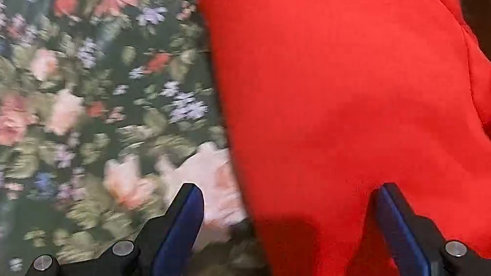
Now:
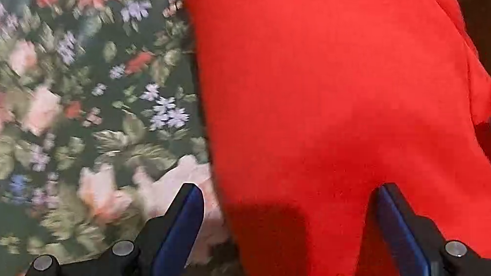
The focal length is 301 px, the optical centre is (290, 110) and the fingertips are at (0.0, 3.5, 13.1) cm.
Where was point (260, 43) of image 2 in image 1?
[267, 46]
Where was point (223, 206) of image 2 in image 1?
[240, 188]
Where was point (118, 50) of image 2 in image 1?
[137, 52]
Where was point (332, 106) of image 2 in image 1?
[335, 106]
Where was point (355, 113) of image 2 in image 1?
[357, 111]
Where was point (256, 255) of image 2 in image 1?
[269, 237]
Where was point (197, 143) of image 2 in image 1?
[215, 131]
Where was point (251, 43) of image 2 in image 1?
[259, 47]
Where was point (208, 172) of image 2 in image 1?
[226, 157]
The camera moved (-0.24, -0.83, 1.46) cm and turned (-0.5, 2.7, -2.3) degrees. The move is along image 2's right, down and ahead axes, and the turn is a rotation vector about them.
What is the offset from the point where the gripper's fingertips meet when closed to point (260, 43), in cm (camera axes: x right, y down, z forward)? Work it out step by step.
Same point in image 1: (267, 46)
Lens distortion: small
Corrected for the turn = (267, 46) rotated by (0.5, -2.7, 2.3) degrees = (255, 42)
Shift in x = 255 - 260 = -5 px, too small to triangulate
Depth by eye ≈ 13.1 cm
Right of the camera = (x - centre x) × depth / focal length = (260 - 290) × 13.1 / 301 = -1.3 cm
Down from the camera = (y - centre y) × depth / focal length = (43 - 110) × 13.1 / 301 = -2.9 cm
From the fingertips = (right, down, depth) - fingertips = (-1.3, -2.9, 13.1) - (0.0, 3.5, 13.1) = (-1.3, -6.4, 0.0) cm
Between the fingers? no
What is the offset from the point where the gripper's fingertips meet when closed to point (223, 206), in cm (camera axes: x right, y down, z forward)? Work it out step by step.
Same point in image 1: (240, 188)
Lens distortion: too large to triangulate
Depth by eye ≈ 13.4 cm
Right of the camera ≈ -3.1 cm
Down from the camera ≈ 4.5 cm
From the fingertips = (right, down, depth) - fingertips = (-3.1, 4.5, 13.4) - (0.0, 3.5, 13.1) = (-3.1, 1.0, 0.3) cm
Between the fingers? maybe
